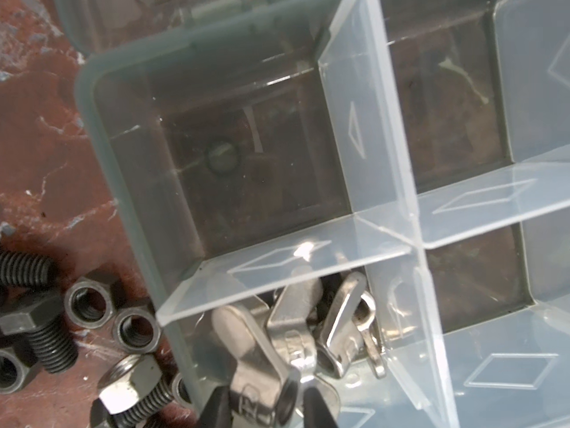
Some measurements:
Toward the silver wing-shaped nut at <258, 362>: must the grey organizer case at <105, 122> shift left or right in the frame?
right
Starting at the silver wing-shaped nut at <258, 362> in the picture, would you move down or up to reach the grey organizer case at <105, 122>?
up
